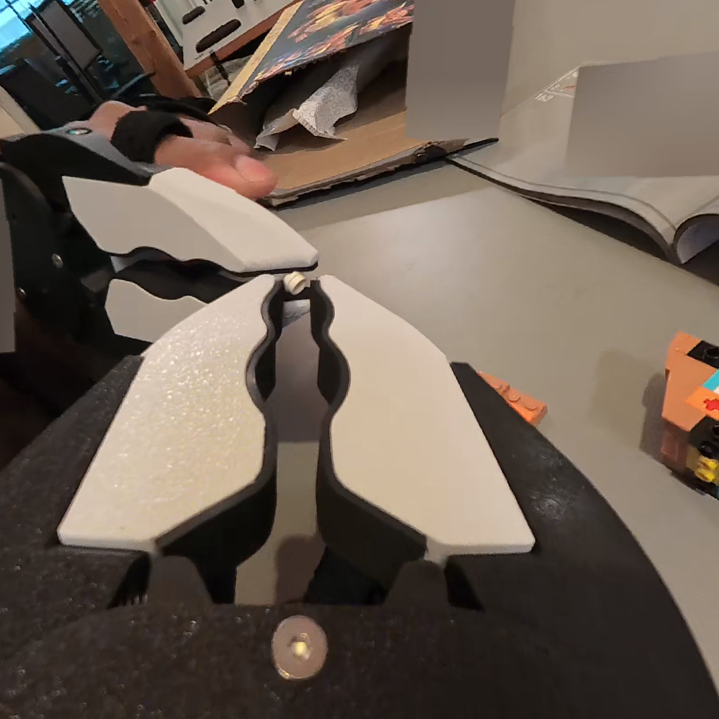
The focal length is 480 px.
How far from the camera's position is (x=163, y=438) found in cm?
7.6

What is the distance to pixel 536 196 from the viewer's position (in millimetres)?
296

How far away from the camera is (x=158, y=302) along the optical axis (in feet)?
0.530

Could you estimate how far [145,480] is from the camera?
70mm

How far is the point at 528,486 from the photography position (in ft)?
0.256

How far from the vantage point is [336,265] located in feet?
1.114

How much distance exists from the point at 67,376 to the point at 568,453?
33.3cm

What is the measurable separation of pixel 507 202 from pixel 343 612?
301mm

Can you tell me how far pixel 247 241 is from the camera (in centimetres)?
13.6

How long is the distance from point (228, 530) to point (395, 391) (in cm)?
3.8

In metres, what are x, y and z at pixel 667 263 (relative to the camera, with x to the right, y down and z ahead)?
(0.142, -0.047, 0.243)

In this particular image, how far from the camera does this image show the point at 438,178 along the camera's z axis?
355mm

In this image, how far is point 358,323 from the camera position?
0.353 ft

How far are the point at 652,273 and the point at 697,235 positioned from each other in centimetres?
2.3

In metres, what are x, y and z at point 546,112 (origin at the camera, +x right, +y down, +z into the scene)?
(0.131, -0.179, 0.347)

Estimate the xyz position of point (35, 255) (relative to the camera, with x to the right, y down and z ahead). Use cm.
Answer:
(-12.9, -4.1, 17.2)
